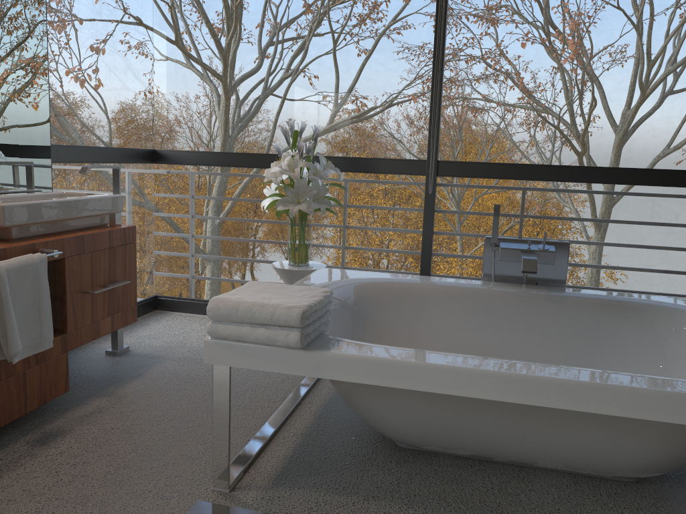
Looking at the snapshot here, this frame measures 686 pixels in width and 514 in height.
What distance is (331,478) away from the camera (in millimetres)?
2004

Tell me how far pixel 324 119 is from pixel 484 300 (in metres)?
3.34

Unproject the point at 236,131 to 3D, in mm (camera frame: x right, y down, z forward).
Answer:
(-3034, -3419, 16973)

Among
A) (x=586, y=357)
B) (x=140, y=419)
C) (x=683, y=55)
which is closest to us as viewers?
(x=140, y=419)

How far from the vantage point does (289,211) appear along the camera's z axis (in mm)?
3034

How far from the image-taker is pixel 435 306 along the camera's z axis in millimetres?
2782

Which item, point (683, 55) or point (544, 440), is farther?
point (683, 55)

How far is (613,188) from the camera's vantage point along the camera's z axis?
50.8 feet

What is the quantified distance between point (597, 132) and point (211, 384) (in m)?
3.70

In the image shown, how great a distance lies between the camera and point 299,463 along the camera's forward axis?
209cm

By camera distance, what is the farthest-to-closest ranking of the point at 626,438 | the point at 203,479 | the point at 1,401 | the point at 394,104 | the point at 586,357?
the point at 394,104, the point at 586,357, the point at 1,401, the point at 203,479, the point at 626,438

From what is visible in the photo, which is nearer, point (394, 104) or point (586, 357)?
point (586, 357)

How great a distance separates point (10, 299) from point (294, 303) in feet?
3.32

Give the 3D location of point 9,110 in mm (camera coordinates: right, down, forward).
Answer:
(-1486, -626, 2650)

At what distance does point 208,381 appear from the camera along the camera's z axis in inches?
111

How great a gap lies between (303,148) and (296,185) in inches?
7.7

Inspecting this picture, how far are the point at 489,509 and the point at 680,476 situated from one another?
0.78 metres

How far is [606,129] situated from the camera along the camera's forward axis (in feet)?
15.8

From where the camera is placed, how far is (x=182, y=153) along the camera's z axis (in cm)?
384

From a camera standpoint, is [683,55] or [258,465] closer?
[258,465]

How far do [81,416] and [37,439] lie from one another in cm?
22

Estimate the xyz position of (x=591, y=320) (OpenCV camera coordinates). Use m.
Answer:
(1.10, 0.31, 2.63)

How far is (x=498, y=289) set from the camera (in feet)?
9.07
